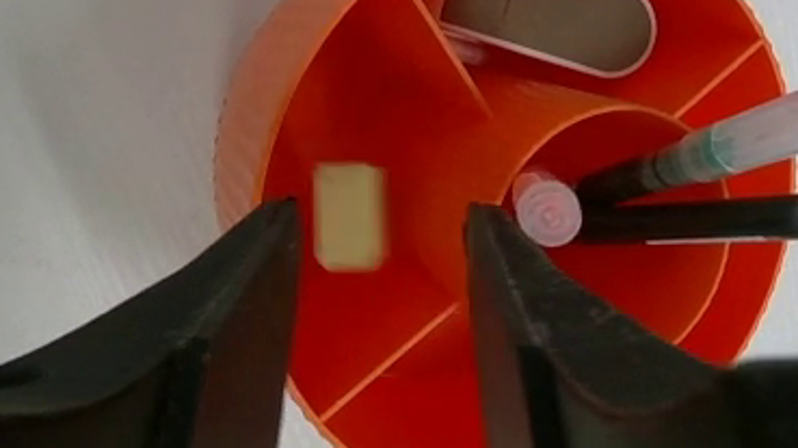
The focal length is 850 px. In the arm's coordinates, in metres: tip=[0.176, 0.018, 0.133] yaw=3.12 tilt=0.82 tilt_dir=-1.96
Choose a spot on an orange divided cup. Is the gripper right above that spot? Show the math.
Orange divided cup: pixel (349, 74)
Spot straight below the gripper: (255, 120)
Offset right in the image: about 0.023 m
Offset up in the image: about 0.015 m
Image right, in the arm's axes = (cos(yaw), sin(yaw)) = (cos(3.12), sin(3.12)) = (-1.000, 0.022)
Image up, in the arm's axes = (-sin(yaw), cos(yaw)) = (-0.022, -1.000)
Move = offset right * image right + offset up * image up = 0.023 * (-1.000, 0.022) + 0.015 * (-0.022, -1.000) = (-0.023, -0.014) m
Goal = tip + move = (0.176, 0.018) + (-0.023, -0.014) = (0.153, 0.004) m
Distance to move = sqrt((-0.023)^2 + (-0.014)^2) = 0.027 m
Lined up (within 0.02 m)? 0.027 >= 0.02, so no
